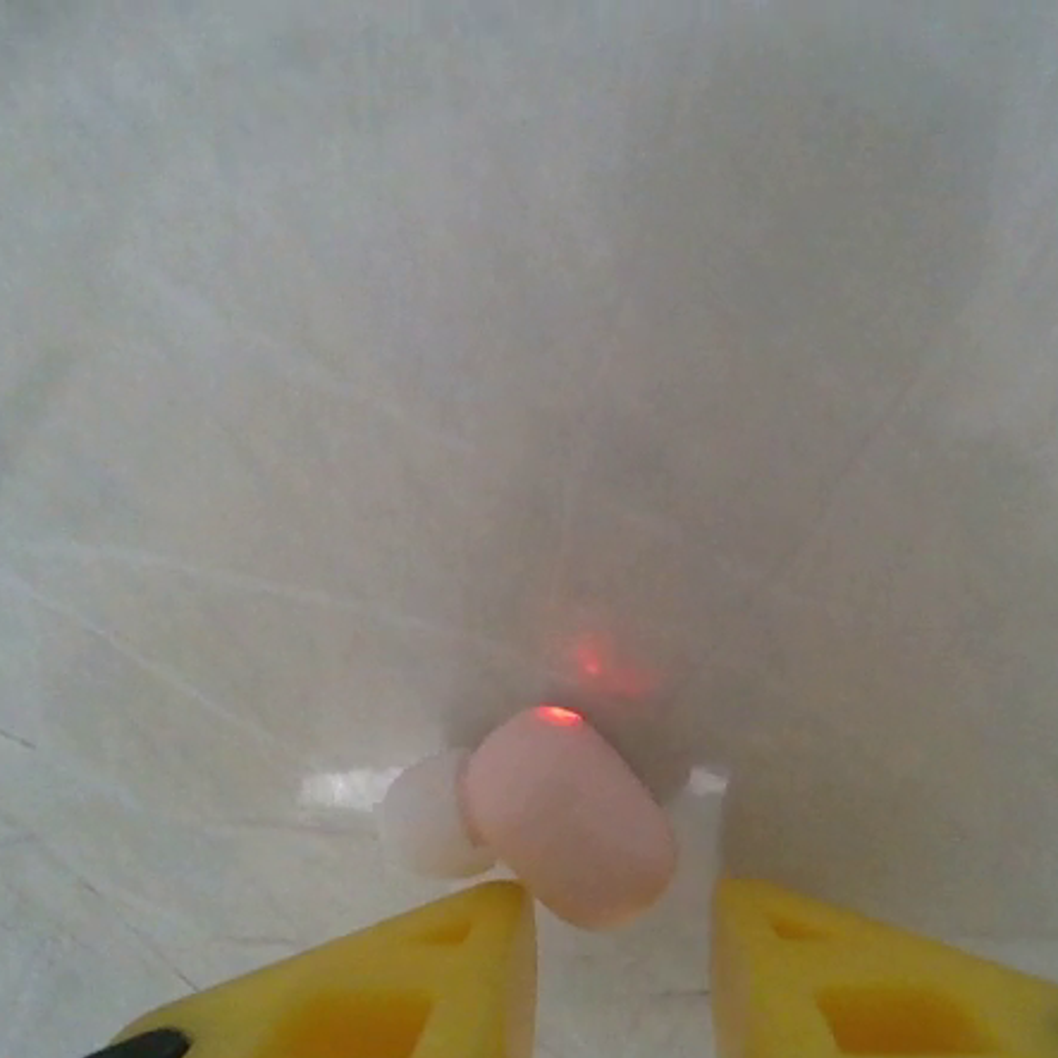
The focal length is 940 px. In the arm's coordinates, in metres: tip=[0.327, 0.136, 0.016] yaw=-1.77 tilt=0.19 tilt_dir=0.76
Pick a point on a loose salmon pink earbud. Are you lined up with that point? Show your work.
Loose salmon pink earbud: pixel (569, 817)
Going straight down, the gripper lands at: (620, 930)
Error right in the image ≈ -0.004 m
Error up in the image ≈ 0.015 m
Image right, in the arm's axes = (cos(yaw), sin(yaw)) = (cos(-1.77), sin(-1.77)) = (-0.198, -0.980)
Image up, in the arm's axes = (-sin(yaw), cos(yaw)) = (0.980, -0.198)
Move = error right × image right + error up × image up = -0.004 × (-0.198, -0.980) + 0.015 × (0.980, -0.198) = (0.015, 0.001) m
Goal = tip + move = (0.327, 0.136) + (0.015, 0.001) = (0.342, 0.137) m
Length of the move = √(0.015² + 0.001²) = 0.015 m
Lined up (within 0.02 m)? 0.015 < 0.02, so yes
